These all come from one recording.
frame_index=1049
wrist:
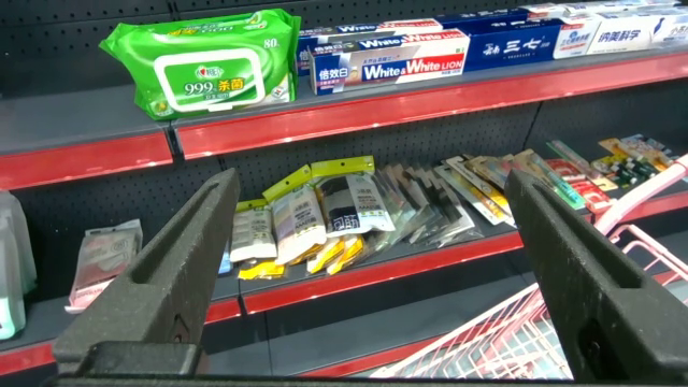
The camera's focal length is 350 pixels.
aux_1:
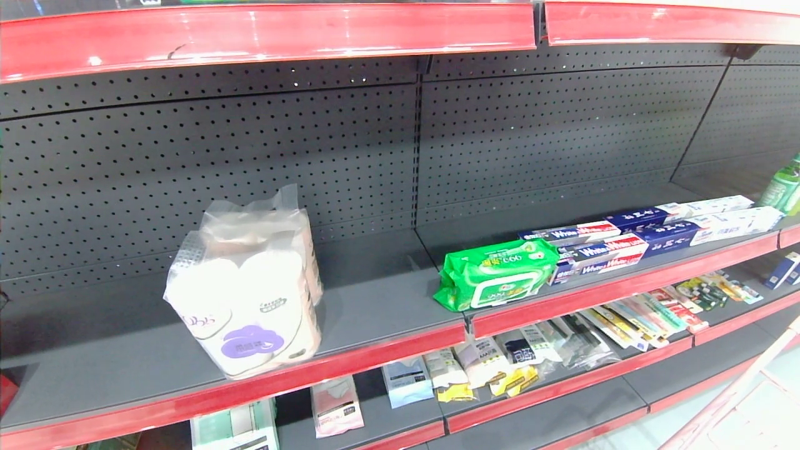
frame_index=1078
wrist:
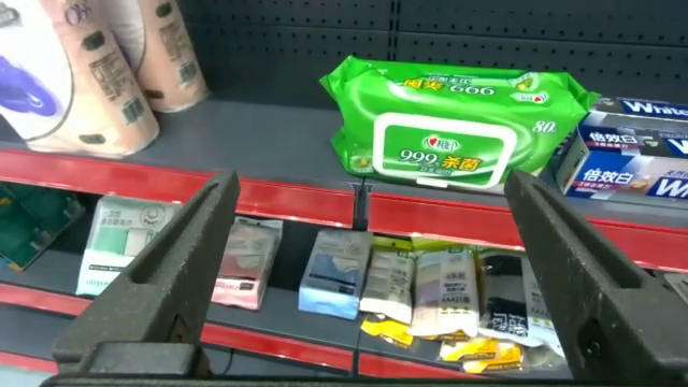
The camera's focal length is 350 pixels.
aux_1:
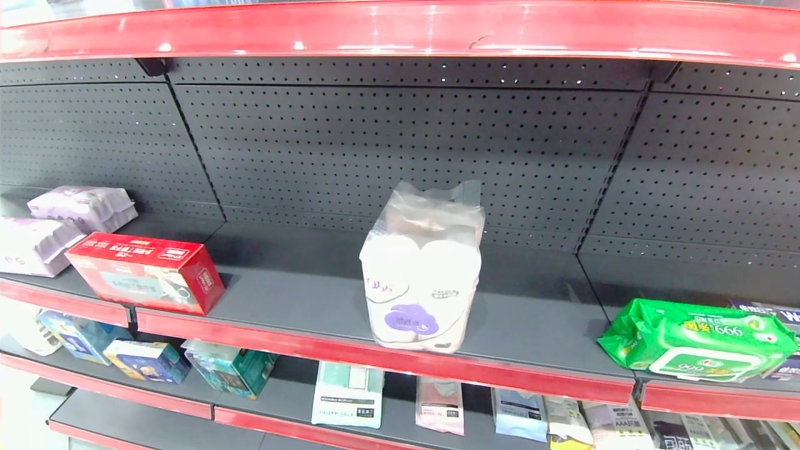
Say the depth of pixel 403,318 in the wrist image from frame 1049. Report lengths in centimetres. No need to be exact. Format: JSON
{"result_cm": 105}
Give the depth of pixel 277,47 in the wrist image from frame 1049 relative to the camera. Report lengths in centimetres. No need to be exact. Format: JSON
{"result_cm": 41}
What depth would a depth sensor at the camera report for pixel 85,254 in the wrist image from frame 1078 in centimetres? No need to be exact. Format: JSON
{"result_cm": 74}
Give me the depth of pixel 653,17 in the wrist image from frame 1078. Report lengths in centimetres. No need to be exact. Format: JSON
{"result_cm": 45}
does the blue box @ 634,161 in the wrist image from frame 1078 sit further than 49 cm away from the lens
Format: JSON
{"result": false}
